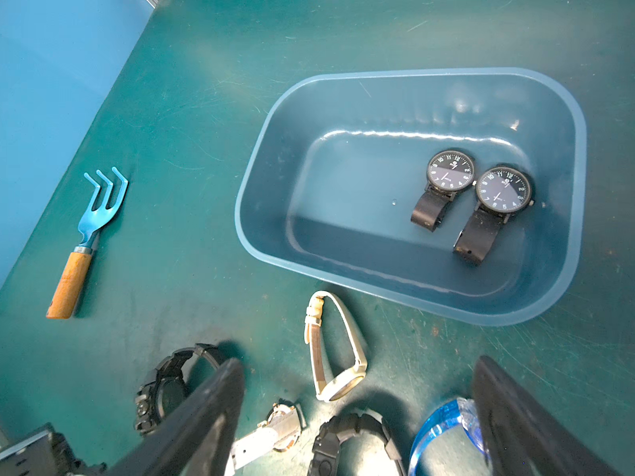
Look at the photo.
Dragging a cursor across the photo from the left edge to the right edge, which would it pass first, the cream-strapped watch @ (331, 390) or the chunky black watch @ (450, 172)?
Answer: the cream-strapped watch
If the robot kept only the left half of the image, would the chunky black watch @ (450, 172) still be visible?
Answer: no
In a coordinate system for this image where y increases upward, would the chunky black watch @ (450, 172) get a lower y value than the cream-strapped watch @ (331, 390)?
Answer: no
